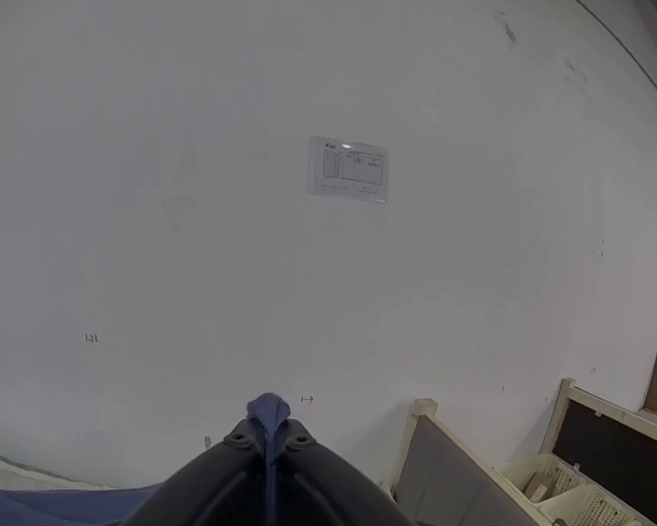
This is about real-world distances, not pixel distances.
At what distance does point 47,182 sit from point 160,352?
1.861ft

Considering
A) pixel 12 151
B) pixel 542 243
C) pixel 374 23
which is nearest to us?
pixel 12 151

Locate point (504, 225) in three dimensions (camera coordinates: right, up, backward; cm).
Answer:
(60.0, 13.1, -99.8)

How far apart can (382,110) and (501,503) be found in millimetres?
992

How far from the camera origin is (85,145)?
64.3cm

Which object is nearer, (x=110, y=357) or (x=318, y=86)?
(x=110, y=357)

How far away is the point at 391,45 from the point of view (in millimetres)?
873

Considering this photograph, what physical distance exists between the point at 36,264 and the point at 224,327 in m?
0.559

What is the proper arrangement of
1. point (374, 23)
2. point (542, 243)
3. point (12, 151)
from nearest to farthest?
point (12, 151) < point (374, 23) < point (542, 243)

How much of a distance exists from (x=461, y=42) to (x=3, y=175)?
155.3cm

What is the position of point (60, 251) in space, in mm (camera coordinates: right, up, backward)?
(-687, 45, -633)

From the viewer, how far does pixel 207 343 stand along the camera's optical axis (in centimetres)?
75.5

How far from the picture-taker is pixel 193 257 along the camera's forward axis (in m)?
0.742

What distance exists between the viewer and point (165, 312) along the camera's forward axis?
72.3cm

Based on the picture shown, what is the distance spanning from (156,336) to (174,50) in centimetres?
79.2

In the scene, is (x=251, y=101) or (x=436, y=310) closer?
(x=251, y=101)

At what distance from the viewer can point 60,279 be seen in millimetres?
634

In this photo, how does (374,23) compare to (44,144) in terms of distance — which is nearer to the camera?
(44,144)

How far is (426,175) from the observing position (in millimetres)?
910

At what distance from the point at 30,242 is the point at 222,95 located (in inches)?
26.03

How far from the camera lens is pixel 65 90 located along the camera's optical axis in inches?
23.99

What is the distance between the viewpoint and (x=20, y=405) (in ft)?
1.902

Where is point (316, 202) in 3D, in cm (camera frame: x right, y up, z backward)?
(-2.7, 15.6, -82.4)
